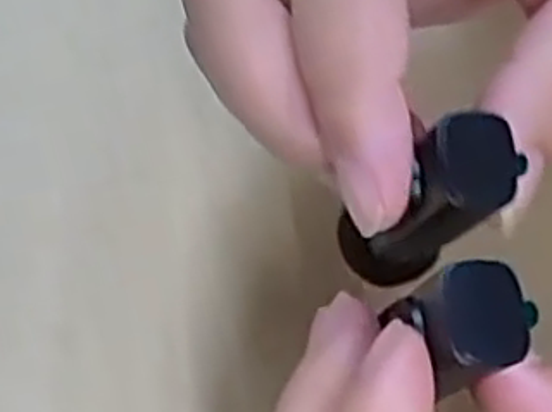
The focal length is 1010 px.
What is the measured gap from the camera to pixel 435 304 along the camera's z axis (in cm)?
16.7

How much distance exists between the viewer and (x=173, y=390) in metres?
0.25

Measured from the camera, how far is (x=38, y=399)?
24.5 cm

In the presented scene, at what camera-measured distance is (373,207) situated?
0.16 meters

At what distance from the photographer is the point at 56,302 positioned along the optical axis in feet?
0.82

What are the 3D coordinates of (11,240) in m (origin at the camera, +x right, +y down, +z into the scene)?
(-0.067, 0.009, 0.254)

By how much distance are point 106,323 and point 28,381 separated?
0.076 feet

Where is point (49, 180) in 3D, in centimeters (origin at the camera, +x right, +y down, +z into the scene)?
(-5.9, -0.6, 25.8)

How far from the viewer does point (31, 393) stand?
24.5cm

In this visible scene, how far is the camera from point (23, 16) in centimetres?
27.6

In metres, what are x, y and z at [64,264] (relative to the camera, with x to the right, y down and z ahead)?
(-0.053, 0.015, 0.253)

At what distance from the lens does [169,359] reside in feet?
0.82

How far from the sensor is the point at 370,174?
15.7 cm
